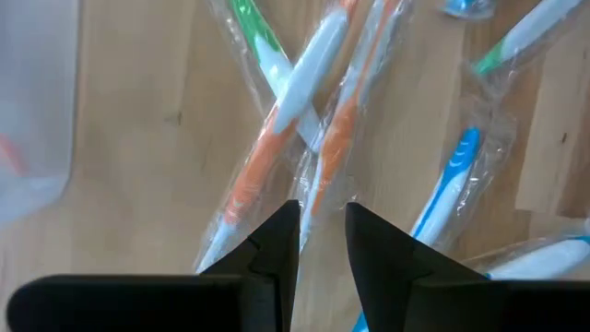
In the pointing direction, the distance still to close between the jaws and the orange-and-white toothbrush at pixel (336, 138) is 48 mm.
